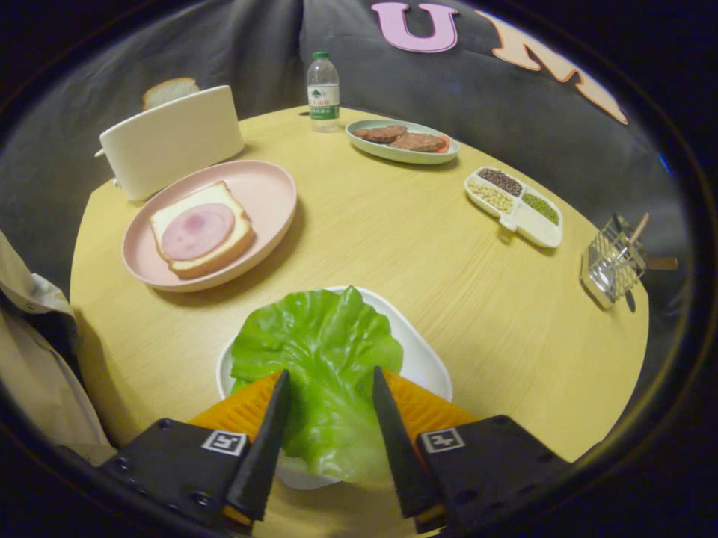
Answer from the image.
Prompt: Find the depth of the surface at (255,423). Tell me briefly.
Response: 7.7 cm or so.

Prompt: Who's farther from the camera here, the surface at (384,249) or the surface at (471,411)? Tell me briefly.
Response: The surface at (384,249) is farther.

Prompt: Please report the distance between the lens and the surface at (333,178). Tell me briefly.
Response: I'd estimate 32.4 cm.

Prompt: From the camera, how far is the surface at (479,260)? Tell me briefly.
Response: 24.6 cm from the camera.

